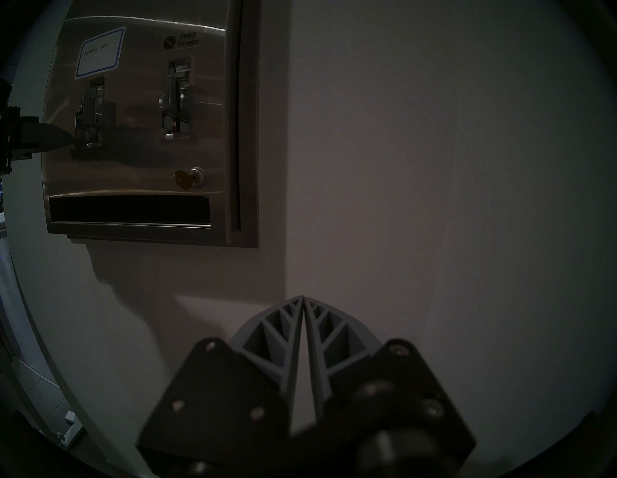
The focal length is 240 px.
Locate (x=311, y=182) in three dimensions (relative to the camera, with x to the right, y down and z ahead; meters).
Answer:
(0.008, -0.069, 0.294)

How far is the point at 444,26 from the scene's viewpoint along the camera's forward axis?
236 millimetres

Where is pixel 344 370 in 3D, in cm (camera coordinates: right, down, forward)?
(1.2, 4.1, 7.0)

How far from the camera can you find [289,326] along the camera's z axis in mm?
95

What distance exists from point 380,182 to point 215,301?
0.287m

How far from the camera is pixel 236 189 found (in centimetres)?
29.2

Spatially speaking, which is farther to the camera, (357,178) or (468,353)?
(468,353)

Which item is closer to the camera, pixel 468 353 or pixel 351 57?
pixel 351 57

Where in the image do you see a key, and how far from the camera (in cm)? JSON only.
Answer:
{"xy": [183, 179], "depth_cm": 24.4}

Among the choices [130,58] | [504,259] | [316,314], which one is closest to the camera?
[316,314]

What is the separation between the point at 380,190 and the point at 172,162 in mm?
252

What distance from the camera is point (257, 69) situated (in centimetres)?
25.8

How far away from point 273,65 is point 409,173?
21.5 centimetres

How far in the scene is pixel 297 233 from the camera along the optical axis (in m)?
0.310

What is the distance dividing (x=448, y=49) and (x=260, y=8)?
0.790 ft

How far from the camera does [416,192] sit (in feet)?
0.947

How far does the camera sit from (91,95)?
0.229 metres

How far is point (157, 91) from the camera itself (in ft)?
0.767
